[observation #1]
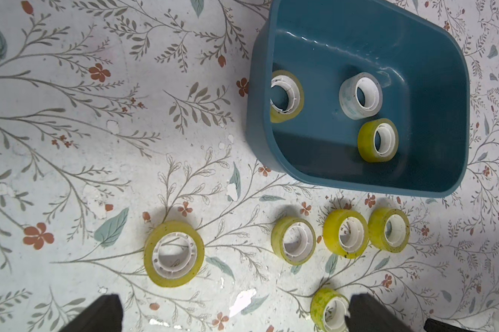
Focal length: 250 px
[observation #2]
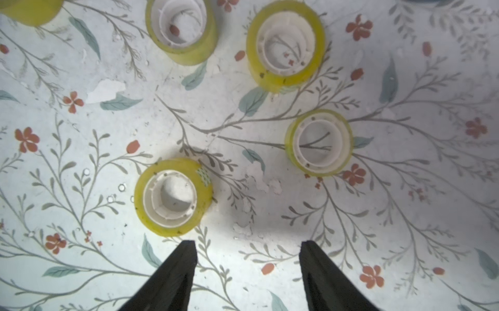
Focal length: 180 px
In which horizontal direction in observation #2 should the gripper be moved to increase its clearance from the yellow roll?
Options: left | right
right
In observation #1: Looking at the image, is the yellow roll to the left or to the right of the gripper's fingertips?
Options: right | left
left
